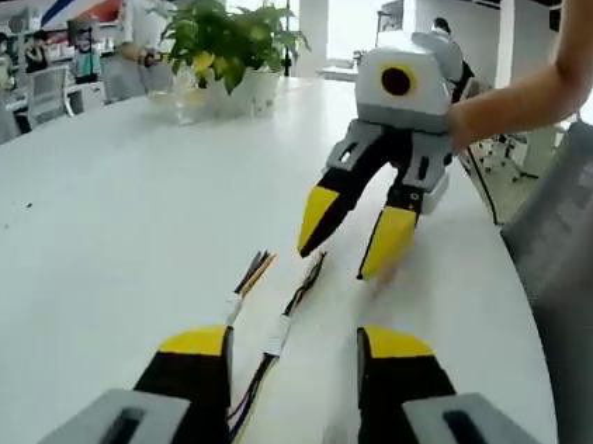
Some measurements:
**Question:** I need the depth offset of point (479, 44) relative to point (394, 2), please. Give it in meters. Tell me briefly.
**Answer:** Around 1.5 metres, I think.

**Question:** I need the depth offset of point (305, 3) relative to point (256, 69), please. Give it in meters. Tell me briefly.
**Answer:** Around 3.6 metres, I think.

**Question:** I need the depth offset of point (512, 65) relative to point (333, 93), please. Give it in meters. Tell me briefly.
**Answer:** Around 2.0 metres, I think.

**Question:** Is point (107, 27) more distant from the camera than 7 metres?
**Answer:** No

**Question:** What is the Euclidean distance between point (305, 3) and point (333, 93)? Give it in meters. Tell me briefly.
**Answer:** roughly 4.5 metres

